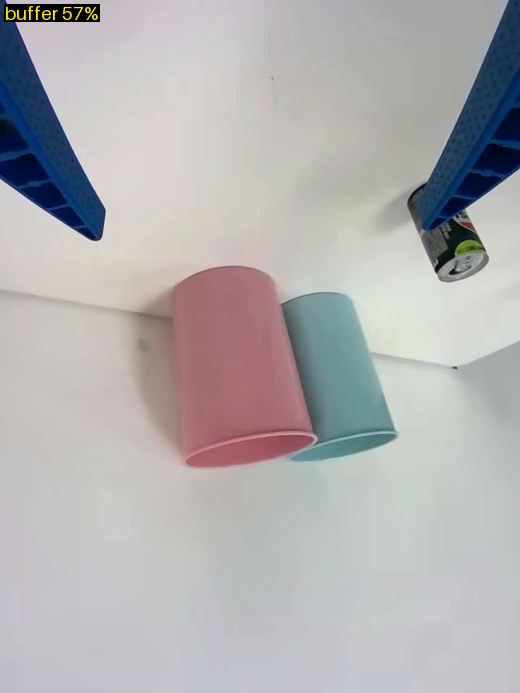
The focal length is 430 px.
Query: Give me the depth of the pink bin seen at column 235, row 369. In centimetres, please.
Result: about 48.1 centimetres
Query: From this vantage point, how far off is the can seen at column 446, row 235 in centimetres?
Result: about 43.3 centimetres
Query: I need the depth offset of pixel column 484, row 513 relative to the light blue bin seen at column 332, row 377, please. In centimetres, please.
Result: about 34.7 centimetres
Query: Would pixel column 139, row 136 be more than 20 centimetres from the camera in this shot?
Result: yes
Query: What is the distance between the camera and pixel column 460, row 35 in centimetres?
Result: about 32.2 centimetres
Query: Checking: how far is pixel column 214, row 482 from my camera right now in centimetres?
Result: about 56.6 centimetres
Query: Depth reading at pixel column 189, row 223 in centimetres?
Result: about 45.7 centimetres
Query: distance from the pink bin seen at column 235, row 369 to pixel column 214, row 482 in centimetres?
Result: about 18.0 centimetres
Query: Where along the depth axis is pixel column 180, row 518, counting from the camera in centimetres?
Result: about 51.7 centimetres
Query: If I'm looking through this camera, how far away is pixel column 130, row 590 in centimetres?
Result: about 45.0 centimetres
